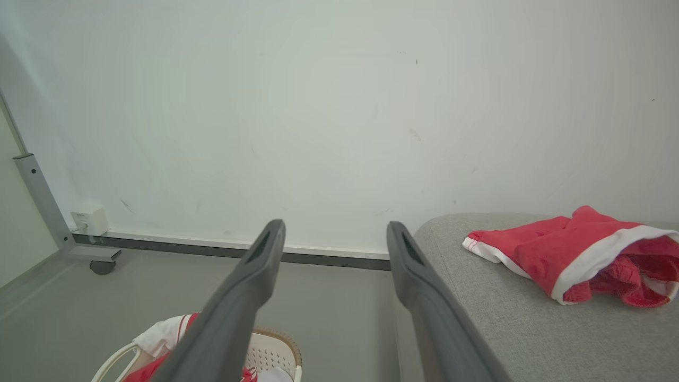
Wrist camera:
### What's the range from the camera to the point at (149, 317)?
66.5 cm.

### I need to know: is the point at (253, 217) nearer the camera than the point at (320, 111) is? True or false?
False.

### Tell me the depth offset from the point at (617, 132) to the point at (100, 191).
25.2 cm.

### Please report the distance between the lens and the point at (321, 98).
62.3 cm.

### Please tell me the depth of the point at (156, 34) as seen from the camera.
59.6 cm.

